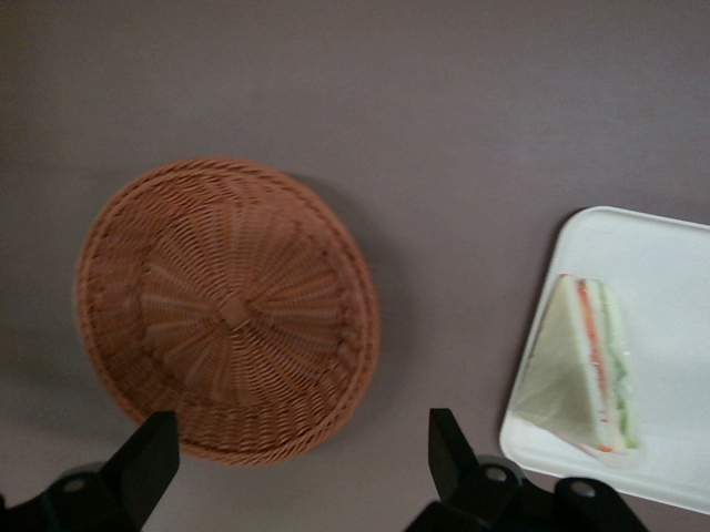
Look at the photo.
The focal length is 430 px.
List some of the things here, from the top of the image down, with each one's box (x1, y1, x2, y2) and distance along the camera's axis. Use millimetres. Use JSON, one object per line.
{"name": "brown wicker basket", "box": [77, 158, 379, 466], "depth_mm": 429}
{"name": "white tray", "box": [500, 207, 710, 513], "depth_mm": 379}
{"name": "sandwich", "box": [514, 274, 639, 453], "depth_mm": 339}

